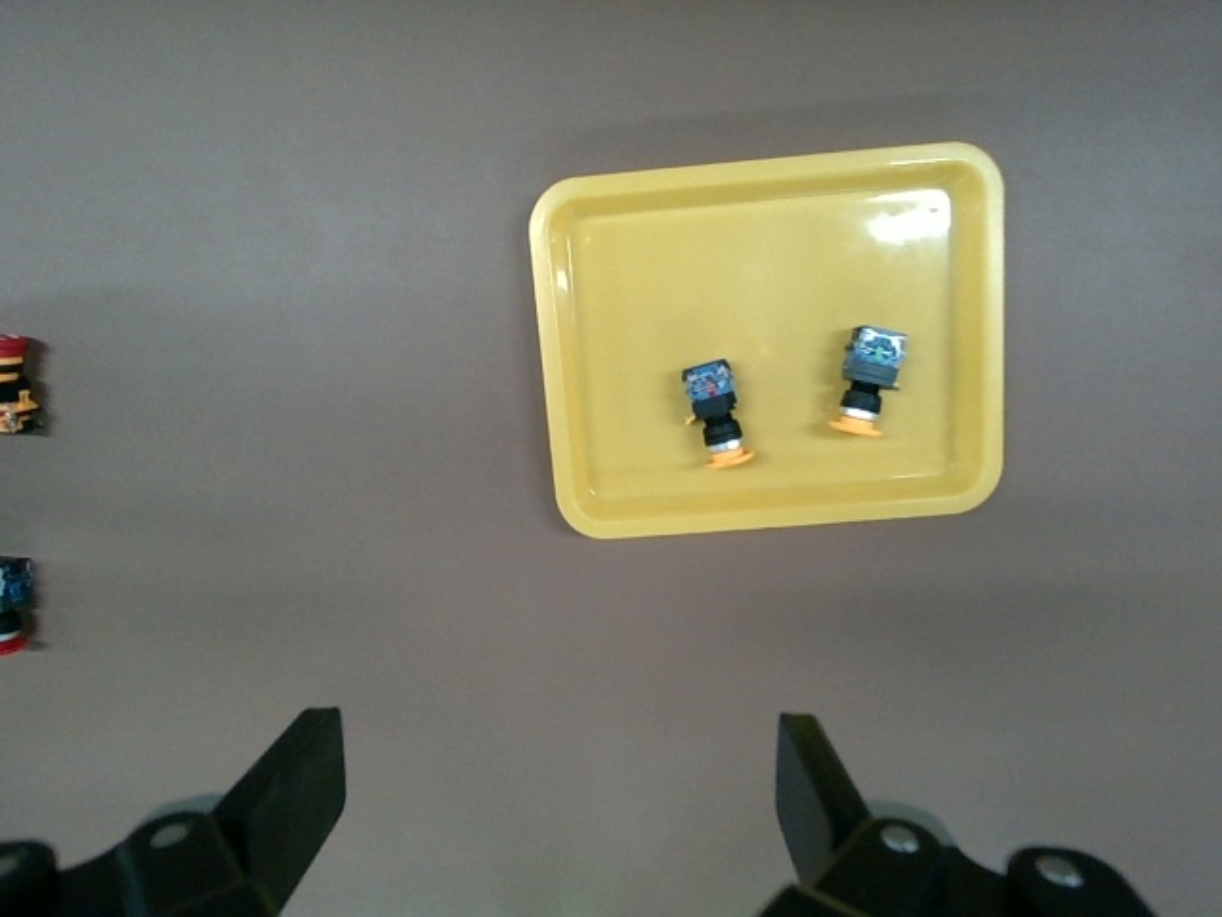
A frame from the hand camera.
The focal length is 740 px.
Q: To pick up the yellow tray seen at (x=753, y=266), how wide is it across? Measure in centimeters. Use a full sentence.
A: The physical width of the yellow tray seen at (x=753, y=266) comes out to 33.4 cm.
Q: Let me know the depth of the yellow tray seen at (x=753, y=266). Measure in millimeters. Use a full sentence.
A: The depth of the yellow tray seen at (x=753, y=266) is 552 mm.
